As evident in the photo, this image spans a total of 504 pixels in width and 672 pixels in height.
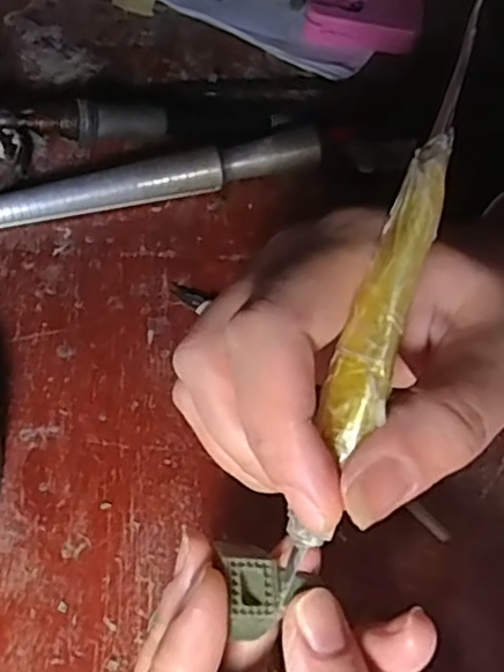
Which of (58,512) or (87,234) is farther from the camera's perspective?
(87,234)

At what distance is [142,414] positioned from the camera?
29.7 centimetres

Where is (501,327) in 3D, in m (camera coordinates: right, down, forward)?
(0.062, -0.003, 0.183)

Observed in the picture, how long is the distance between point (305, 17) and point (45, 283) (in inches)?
9.45

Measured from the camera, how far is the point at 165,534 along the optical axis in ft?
0.899

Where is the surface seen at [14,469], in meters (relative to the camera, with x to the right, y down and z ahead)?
(-0.100, 0.056, 0.276)

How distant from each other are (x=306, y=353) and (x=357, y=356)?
1.3 centimetres

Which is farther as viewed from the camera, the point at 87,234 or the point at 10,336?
the point at 87,234

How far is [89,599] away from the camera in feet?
0.846

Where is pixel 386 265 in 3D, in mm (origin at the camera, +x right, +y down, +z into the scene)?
(30, -17, 160)

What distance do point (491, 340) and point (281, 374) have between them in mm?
60

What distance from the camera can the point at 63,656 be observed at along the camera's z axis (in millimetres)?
247

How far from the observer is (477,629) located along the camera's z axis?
0.278m

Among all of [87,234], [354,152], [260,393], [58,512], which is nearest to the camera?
[260,393]

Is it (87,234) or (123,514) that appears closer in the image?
(123,514)

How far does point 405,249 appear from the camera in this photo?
0.157m

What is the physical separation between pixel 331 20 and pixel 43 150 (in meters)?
0.198

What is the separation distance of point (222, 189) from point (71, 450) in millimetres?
162

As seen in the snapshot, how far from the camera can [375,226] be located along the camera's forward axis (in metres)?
0.175

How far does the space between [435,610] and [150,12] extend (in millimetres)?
379

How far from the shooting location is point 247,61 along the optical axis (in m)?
0.417

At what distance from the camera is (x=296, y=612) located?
0.176 m

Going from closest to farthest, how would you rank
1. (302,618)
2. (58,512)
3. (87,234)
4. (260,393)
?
(260,393), (302,618), (58,512), (87,234)
